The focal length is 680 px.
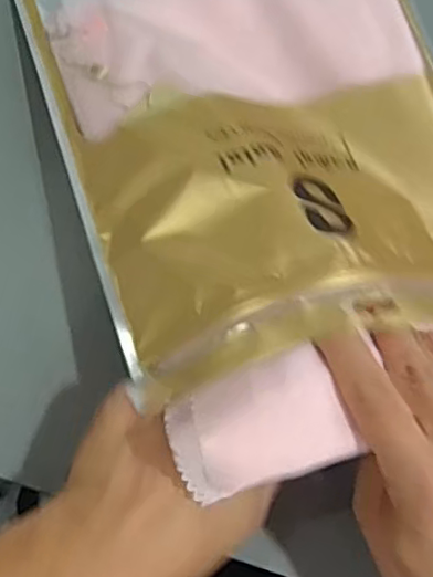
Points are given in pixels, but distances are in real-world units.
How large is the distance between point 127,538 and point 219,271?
122 mm

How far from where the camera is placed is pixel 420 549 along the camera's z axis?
0.900 ft

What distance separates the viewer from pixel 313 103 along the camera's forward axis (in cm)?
39.0

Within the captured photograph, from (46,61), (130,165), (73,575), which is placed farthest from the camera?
(46,61)

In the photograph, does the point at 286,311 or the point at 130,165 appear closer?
the point at 286,311

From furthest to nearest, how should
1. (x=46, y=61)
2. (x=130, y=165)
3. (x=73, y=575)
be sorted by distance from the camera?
(x=46, y=61), (x=130, y=165), (x=73, y=575)

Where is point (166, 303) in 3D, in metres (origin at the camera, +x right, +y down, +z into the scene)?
(-0.024, 0.007, 0.329)

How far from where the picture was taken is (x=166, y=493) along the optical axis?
11.59 inches

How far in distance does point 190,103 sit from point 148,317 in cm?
12.3

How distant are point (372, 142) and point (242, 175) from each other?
9.6 centimetres

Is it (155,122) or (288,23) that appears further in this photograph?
(288,23)

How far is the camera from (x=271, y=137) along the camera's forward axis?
35.8cm

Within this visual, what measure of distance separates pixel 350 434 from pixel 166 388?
85mm

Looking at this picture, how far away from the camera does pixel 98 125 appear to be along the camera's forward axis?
37.5 cm

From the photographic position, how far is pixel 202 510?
0.298m

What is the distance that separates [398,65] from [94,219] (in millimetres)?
203

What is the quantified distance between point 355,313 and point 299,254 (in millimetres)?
37

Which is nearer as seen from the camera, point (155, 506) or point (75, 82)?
point (155, 506)

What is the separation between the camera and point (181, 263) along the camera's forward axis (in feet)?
1.082

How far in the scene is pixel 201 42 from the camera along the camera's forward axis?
395 mm

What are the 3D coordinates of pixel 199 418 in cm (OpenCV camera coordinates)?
(-0.7, 5.4, 28.7)

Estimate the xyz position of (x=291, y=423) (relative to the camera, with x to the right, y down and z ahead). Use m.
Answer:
(0.032, 0.057, 0.289)

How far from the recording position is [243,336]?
0.305m
